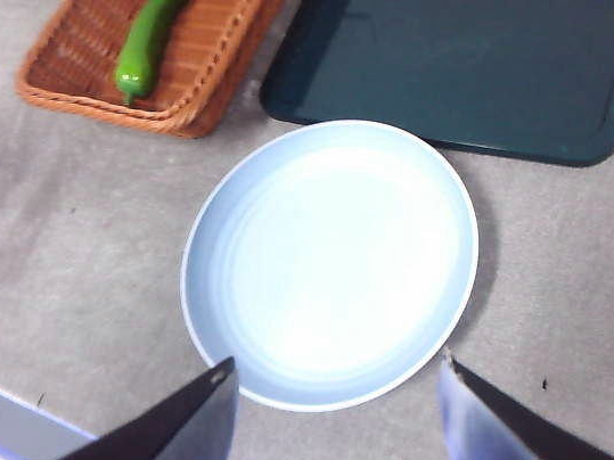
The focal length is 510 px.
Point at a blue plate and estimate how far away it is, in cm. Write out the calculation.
Position in the image: (330, 262)
Edge pixels: (190, 336), (468, 197)
Size in pixels = √((468 - 190)² + (336 - 197)²) = 311 px
Real size ≈ 19.8 cm
Depth = focal length × real size / size in pixels = 510 × 19.8 / 311 = 32.5 cm
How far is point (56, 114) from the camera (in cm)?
48.6
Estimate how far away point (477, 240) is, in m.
0.329
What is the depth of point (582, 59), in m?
0.346
